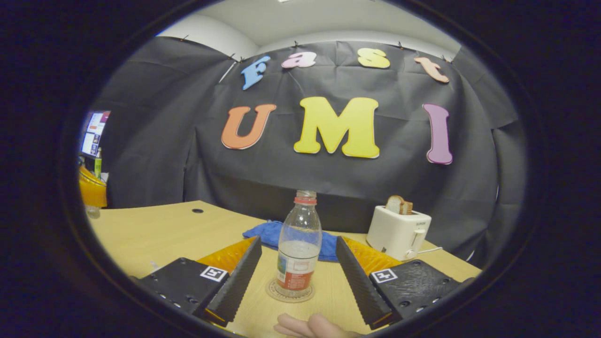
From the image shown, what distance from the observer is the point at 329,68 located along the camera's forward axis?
664mm

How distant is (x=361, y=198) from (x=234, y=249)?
1.739 ft

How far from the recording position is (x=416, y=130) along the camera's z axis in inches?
18.43

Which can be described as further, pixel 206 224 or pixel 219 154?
pixel 219 154

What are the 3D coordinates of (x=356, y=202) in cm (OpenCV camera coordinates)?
(21.5, 13.3, 55.5)

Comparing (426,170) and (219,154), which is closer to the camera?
(426,170)

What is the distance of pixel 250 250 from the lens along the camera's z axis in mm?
111

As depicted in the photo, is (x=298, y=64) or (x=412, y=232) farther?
(x=298, y=64)

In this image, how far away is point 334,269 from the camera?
0.296 meters

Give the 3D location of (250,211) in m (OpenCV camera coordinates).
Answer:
(-0.252, 0.218, 0.695)

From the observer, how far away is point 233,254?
0.322 feet

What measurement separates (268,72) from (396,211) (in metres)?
1.157

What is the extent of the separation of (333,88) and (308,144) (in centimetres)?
36.4

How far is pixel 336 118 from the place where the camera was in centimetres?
61.0

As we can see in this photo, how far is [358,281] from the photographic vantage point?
0.068 m

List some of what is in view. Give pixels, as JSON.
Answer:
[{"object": "round coaster", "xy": [290, 298]}, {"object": "monitor", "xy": [92, 131]}, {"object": "clear water bottle", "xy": [299, 249]}]

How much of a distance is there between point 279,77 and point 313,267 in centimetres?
105.2

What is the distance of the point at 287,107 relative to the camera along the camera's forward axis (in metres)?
0.718
